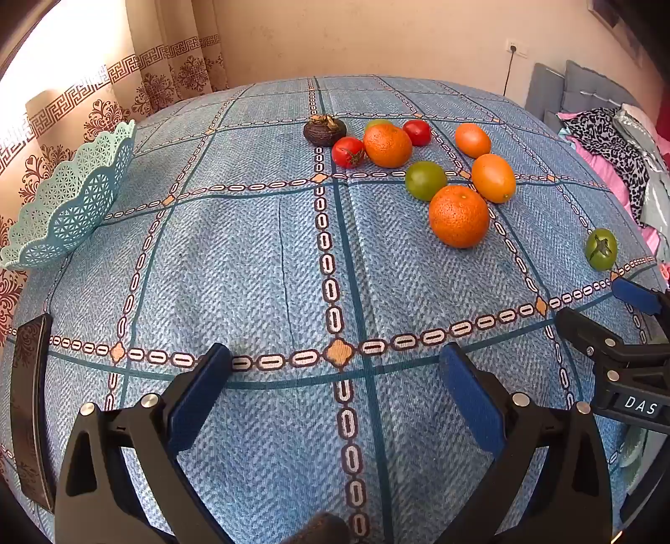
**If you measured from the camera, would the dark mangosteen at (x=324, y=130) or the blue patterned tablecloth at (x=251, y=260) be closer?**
the blue patterned tablecloth

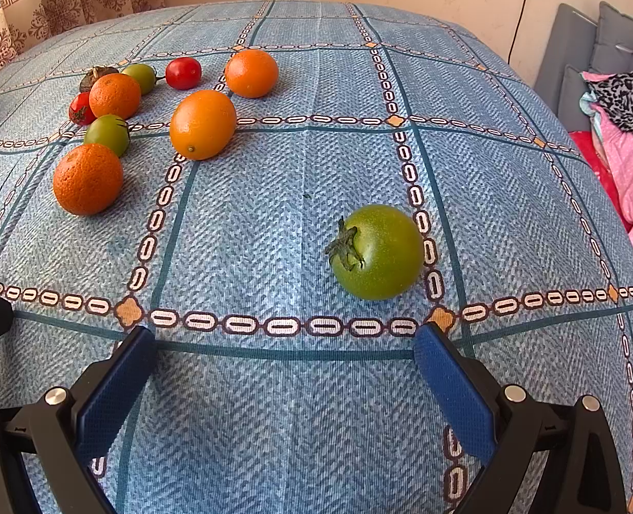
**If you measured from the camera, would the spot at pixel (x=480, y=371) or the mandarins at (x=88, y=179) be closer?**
the spot at pixel (x=480, y=371)

